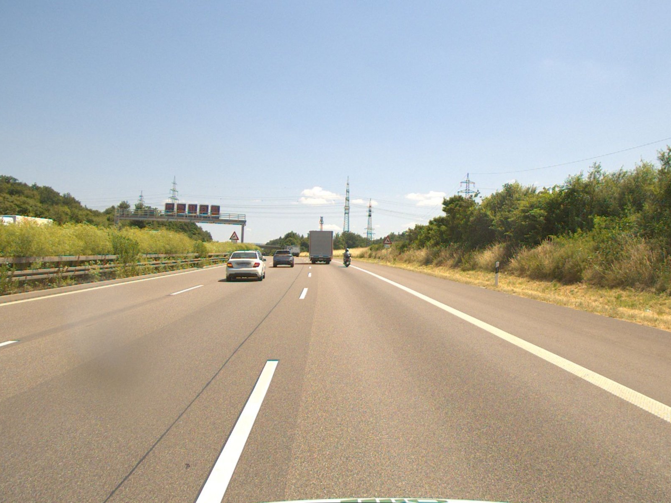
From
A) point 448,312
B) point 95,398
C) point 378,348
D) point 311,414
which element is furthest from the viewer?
point 448,312

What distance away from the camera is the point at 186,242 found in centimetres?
5084

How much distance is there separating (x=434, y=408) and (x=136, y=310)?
41.2 ft

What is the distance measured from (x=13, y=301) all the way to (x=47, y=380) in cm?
1400

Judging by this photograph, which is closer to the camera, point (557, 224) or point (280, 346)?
point (280, 346)

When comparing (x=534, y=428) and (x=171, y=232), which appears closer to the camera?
(x=534, y=428)

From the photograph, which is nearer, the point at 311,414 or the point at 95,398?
the point at 311,414

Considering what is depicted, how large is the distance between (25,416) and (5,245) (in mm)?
17780

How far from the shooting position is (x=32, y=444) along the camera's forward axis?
5390mm

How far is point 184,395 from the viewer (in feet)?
23.6

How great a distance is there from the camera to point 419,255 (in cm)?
6732

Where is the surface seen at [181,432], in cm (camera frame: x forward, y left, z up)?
(568, 128, -143)

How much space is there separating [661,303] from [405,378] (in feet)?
44.9

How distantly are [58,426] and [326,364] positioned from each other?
3.88 meters

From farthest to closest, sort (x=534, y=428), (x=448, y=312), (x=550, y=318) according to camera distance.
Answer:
1. (x=448, y=312)
2. (x=550, y=318)
3. (x=534, y=428)

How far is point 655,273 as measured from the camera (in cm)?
2135

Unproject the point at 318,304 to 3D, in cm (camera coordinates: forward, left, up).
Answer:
(1922, 47, -142)

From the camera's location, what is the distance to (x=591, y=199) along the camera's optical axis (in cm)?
3590

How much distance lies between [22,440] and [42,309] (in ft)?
43.6

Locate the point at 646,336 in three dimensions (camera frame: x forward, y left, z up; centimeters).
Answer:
(1219, -568, -148)

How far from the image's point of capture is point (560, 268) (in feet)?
96.0

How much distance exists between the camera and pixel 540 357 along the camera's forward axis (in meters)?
9.73

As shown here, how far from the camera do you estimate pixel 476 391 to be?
24.6ft
